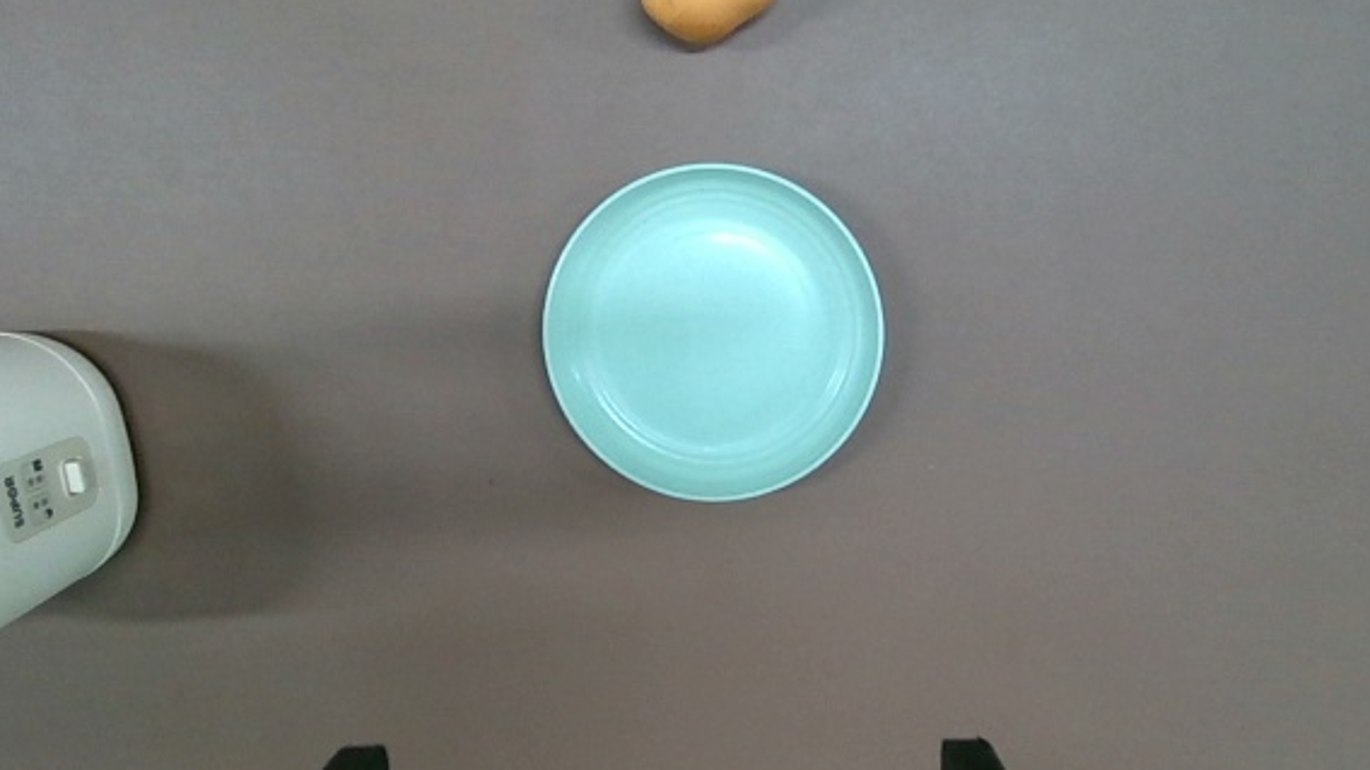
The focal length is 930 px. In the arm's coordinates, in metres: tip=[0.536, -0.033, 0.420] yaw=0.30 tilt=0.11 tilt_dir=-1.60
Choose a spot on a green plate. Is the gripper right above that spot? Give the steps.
Green plate: pixel (710, 331)
Where the gripper would land: (745, 339)
Gap right in the picture ≈ -0.022 m
Gap up in the picture ≈ 0.005 m
Picture right, in the arm's axes = (cos(yaw), sin(yaw)) = (cos(0.30), sin(0.30)) = (0.955, 0.296)
Picture up, in the arm's axes = (-sin(yaw), cos(yaw)) = (-0.296, 0.955)
Move = gap right × picture right + gap up × picture up = -0.022 × (0.955, 0.296) + 0.005 × (-0.296, 0.955) = (-0.022, -0.002) m
Goal = tip + move = (0.536, -0.033) + (-0.022, -0.002) = (0.514, -0.035) m
Length of the move = √((-0.022)² + (-0.002)²) = 0.022 m
Lined up (within 0.02 m)? 0.022 ≥ 0.02, so no
